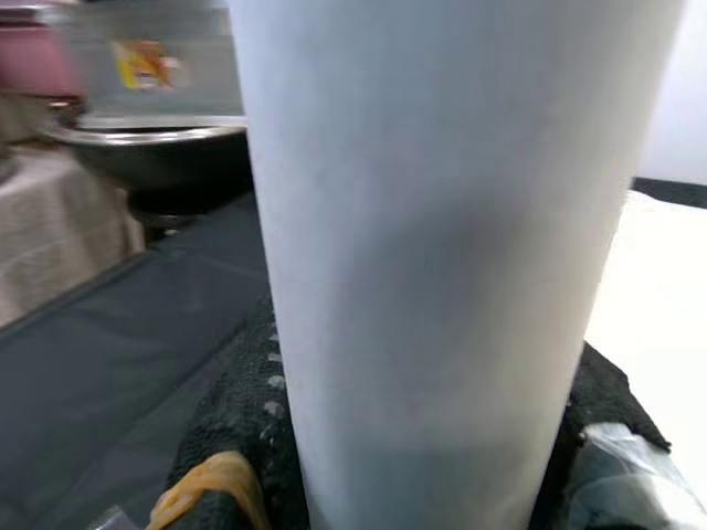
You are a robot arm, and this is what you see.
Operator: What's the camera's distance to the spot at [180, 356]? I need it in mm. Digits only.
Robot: 285
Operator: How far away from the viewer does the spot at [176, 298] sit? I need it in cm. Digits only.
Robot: 33.1
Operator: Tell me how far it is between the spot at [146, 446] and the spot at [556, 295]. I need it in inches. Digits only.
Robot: 9.6
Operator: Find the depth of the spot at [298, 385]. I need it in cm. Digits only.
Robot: 5.7
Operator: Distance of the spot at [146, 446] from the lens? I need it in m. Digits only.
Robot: 0.234
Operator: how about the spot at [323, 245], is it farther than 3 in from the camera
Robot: no
